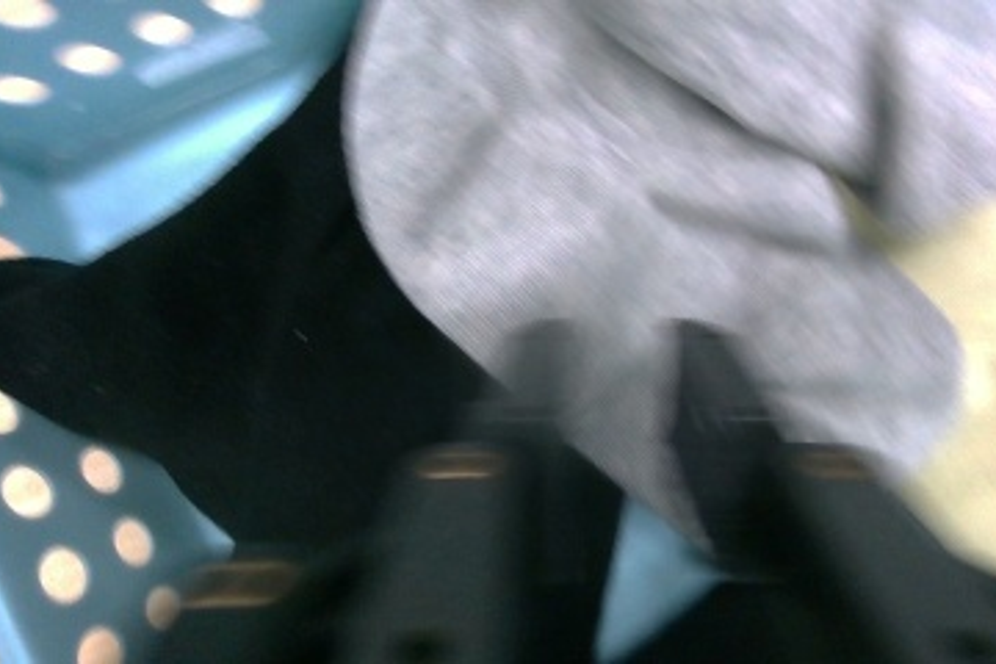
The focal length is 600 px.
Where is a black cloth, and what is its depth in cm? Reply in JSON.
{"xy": [233, 361], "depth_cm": 12.2}
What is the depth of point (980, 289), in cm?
12.9
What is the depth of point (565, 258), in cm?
10.2
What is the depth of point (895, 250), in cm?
10.9
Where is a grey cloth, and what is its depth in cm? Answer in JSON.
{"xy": [637, 208], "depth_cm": 10.6}
